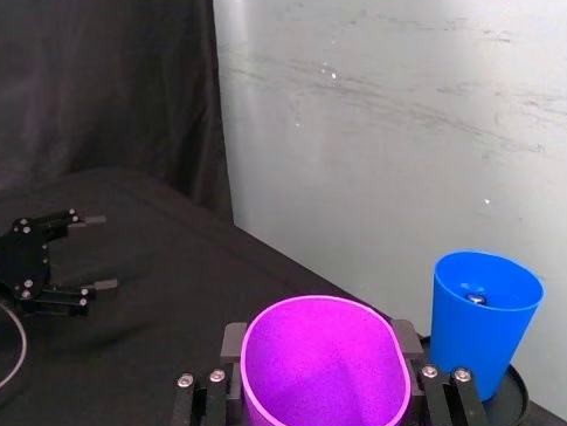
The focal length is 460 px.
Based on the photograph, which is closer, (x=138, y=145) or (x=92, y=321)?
(x=92, y=321)

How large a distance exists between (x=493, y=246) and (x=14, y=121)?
0.814 m

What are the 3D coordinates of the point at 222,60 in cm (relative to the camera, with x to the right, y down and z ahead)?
(-14.3, -35.9, 106.6)

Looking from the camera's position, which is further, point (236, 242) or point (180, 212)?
point (180, 212)

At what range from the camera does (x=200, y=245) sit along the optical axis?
25.53 inches

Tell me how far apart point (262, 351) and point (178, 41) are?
2.730 feet

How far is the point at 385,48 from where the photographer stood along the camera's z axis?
0.753 m

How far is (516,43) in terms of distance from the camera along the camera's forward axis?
608 mm

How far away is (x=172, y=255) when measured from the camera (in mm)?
621

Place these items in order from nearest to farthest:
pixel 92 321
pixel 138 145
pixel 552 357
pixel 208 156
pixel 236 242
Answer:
pixel 92 321 → pixel 236 242 → pixel 552 357 → pixel 138 145 → pixel 208 156

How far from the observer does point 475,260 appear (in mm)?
312

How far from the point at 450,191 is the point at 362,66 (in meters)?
0.263

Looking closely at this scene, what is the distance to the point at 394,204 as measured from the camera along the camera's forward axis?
2.757 ft

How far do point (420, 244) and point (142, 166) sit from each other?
1.832 ft

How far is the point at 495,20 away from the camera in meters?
0.618

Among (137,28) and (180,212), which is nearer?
(180,212)

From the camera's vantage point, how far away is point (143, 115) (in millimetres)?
885

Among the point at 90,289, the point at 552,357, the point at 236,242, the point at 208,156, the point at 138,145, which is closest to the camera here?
the point at 90,289

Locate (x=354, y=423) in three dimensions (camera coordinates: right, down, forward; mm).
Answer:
(26, 75, 169)

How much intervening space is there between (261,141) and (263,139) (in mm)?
10

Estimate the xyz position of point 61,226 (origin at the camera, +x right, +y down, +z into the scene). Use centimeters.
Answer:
(-20.7, 1.2, 43.0)

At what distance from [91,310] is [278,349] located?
410mm

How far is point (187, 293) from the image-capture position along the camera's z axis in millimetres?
551
